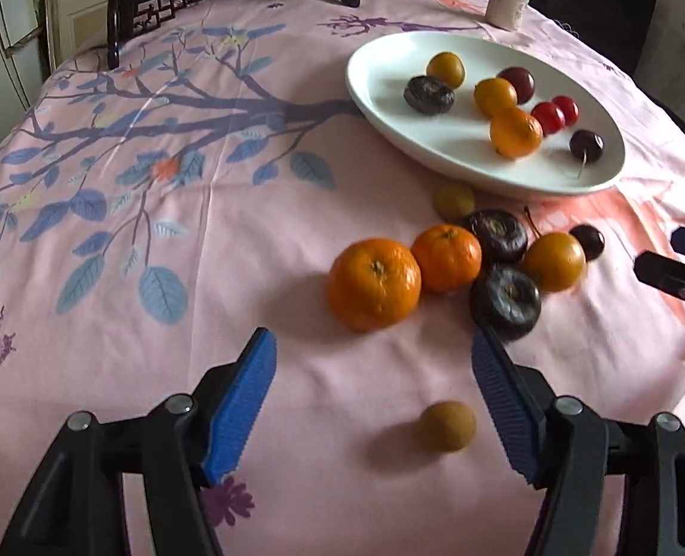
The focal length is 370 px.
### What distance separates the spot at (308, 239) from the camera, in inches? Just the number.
8.3

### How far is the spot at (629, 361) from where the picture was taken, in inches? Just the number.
6.6

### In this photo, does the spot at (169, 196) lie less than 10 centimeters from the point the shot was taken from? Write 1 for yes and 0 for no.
0

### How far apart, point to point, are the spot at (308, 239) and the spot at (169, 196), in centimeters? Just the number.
10.5

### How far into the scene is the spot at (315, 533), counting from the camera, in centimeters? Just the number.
12.6

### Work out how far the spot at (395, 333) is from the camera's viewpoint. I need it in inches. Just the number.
7.1

